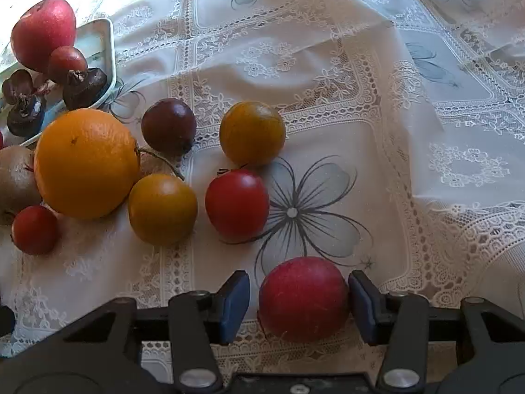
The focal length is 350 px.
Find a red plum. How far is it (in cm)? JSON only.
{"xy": [302, 298], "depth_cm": 13.7}
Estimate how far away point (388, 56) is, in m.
0.20
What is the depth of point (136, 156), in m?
0.18
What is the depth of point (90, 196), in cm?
17.0
